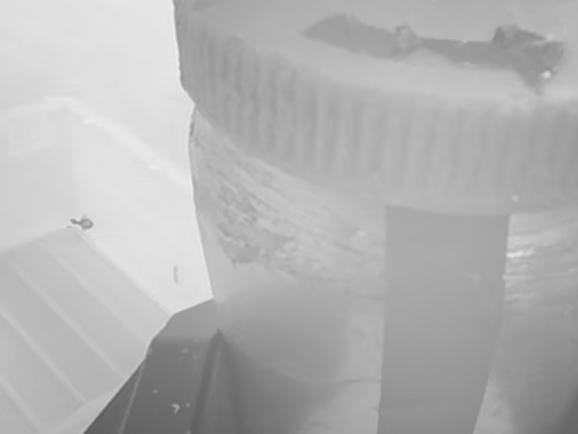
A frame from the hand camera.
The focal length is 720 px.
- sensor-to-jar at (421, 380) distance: 6.2 cm
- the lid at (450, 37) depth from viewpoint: 5.7 cm
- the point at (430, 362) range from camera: 6.1 cm
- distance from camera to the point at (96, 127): 22.6 cm
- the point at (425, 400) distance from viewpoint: 6.4 cm
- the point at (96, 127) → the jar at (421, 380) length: 18.3 cm
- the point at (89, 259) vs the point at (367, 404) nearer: the point at (367, 404)
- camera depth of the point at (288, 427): 7.3 cm
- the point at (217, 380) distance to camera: 7.4 cm
